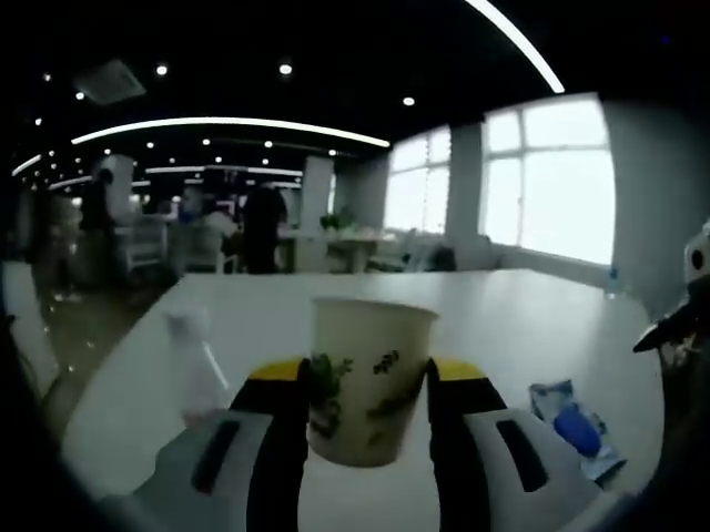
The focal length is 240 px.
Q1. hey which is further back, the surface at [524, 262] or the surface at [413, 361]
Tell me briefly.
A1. The surface at [524, 262] is more distant.

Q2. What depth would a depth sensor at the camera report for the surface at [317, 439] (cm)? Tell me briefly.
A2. Around 8.8 centimetres.

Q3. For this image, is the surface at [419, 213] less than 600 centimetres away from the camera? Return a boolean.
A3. true

